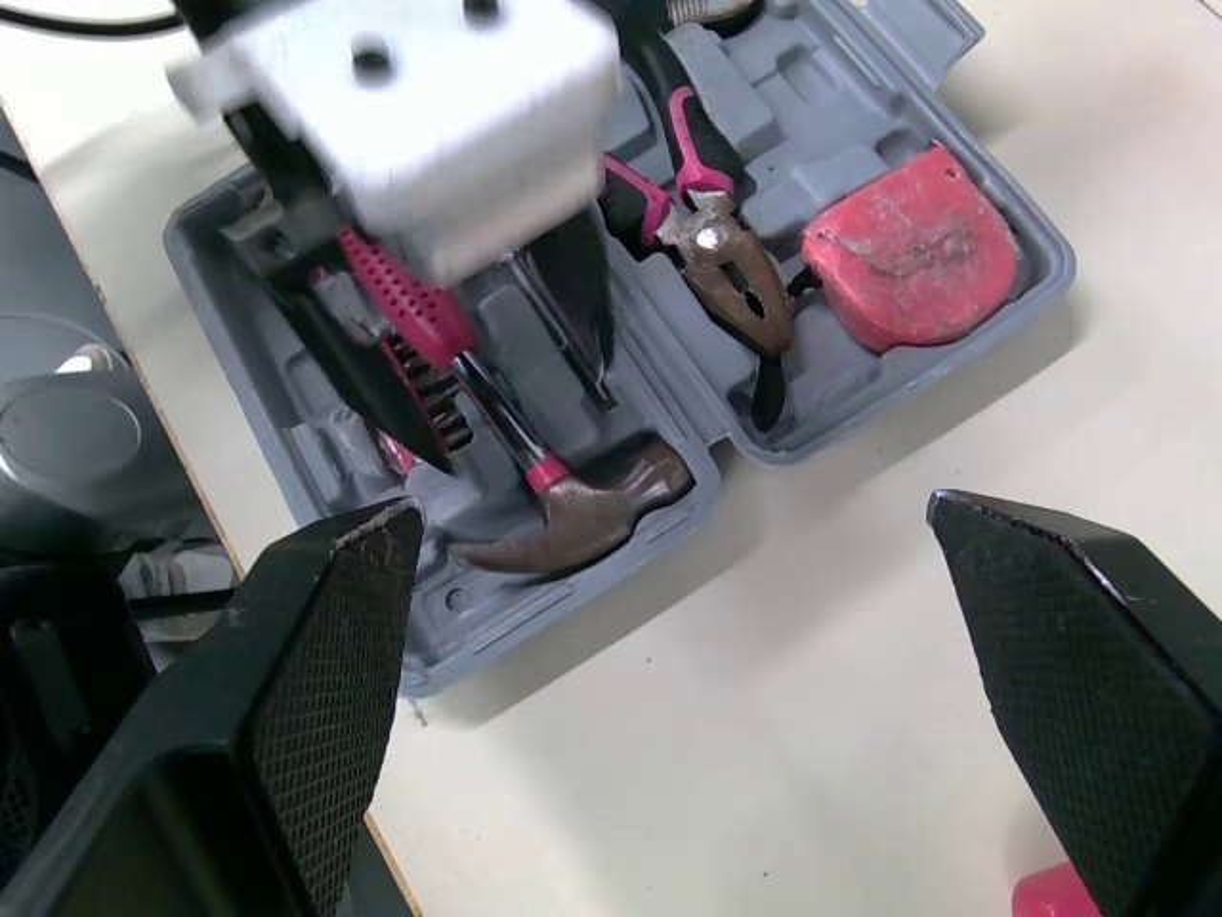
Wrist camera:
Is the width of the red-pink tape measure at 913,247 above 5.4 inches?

No

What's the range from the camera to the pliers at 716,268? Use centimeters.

The depth is 24.3 centimeters.

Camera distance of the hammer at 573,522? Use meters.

About 0.227 meters.

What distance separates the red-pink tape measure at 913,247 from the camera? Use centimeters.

23.3 centimeters from the camera.

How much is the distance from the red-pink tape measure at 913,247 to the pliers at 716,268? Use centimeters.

approx 6.1 centimeters

